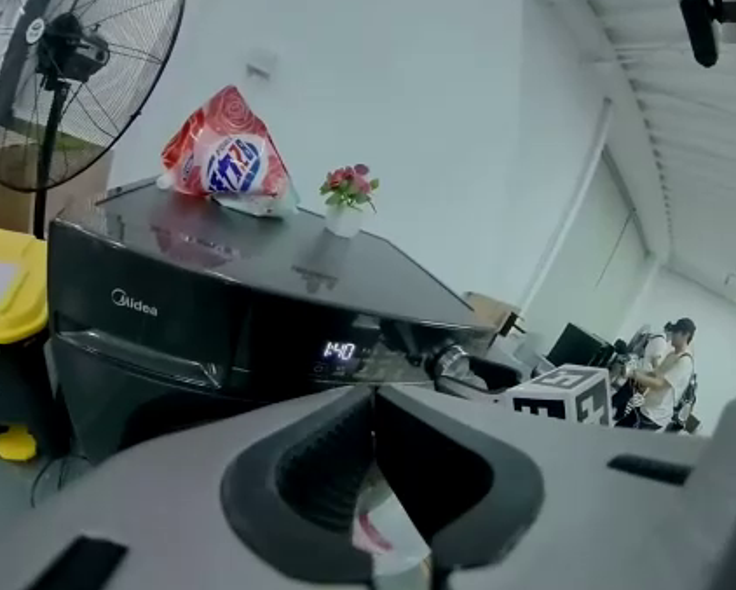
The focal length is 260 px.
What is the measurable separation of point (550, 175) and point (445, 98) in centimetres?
92.6

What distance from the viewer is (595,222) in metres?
2.04

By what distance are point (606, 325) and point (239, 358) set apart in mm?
5302

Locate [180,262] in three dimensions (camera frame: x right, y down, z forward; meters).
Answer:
(-0.162, -0.024, 0.198)

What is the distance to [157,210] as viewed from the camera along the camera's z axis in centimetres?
26.1

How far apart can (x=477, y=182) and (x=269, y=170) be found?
1.10 metres

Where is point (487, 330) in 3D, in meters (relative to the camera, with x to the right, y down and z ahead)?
(0.190, 0.060, 0.403)

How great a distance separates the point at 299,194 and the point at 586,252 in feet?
9.14

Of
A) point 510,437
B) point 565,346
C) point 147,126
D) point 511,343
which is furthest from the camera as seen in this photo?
point 565,346

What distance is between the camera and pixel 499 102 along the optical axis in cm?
98.6

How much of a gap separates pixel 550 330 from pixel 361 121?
2811 mm

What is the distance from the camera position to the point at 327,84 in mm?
747

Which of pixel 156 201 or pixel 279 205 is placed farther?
pixel 279 205

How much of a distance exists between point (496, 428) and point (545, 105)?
1763mm

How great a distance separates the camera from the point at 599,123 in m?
1.31

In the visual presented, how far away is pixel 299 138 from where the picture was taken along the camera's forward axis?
0.82 m

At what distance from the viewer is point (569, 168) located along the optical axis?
138.0 centimetres

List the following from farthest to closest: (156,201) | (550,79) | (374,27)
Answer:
(550,79) → (374,27) → (156,201)

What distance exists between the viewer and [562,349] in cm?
203.6

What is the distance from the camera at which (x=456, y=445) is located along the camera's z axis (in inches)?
2.76

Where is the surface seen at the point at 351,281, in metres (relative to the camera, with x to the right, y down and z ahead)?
(-0.021, -0.017, 0.338)

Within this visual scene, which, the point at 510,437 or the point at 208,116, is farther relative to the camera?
the point at 208,116

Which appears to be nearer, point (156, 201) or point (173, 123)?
point (156, 201)
